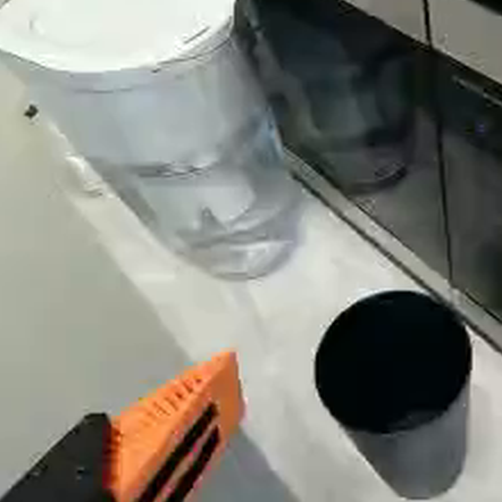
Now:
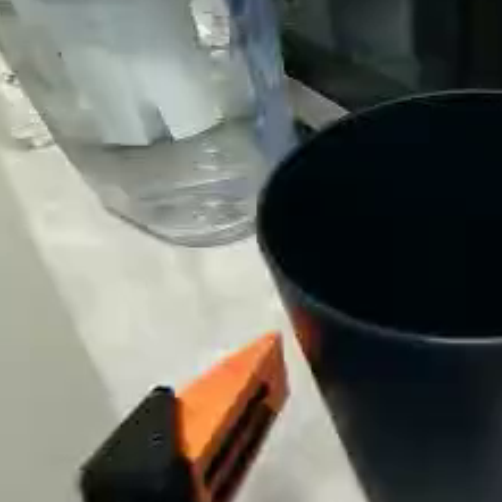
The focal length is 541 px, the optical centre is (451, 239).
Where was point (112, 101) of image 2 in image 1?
[182, 211]
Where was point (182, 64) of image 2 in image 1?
[227, 188]
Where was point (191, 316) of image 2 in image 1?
[249, 334]
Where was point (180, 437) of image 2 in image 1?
on the gripper
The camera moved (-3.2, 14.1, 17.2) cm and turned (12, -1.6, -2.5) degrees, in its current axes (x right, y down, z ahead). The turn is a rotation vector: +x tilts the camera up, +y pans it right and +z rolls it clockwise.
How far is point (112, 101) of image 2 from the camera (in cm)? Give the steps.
In image 1: (182, 211)
Lens distortion: small
Without the rotation = (182, 211) rotated by (-12, 1.6, 2.5) degrees = (197, 313)
Disparity in y = 313 - 101 = 212 px
Pixels from centre = 313 - 239 = 74 px
Depth = (focal length * move down - pixels from centre * move ahead) / disparity = (541 * 14.1 - 74 * 17.2) / 212 = (7628.1 - 1272.8) / 212 = 6355.3 / 212 = 30.0 cm
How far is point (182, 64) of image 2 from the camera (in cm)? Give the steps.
In image 1: (227, 188)
Lens distortion: small
Without the rotation = (227, 188) rotated by (-12, 1.6, 2.5) degrees = (244, 292)
Disparity in y = 292 - 64 = 228 px
Pixels from centre = 292 - 239 = 53 px
Depth = (focal length * move down - pixels from centre * move ahead) / disparity = (541 * 14.1 - 53 * 17.2) / 228 = (7628.1 - 911.6) / 228 = 6716.5 / 228 = 29.5 cm
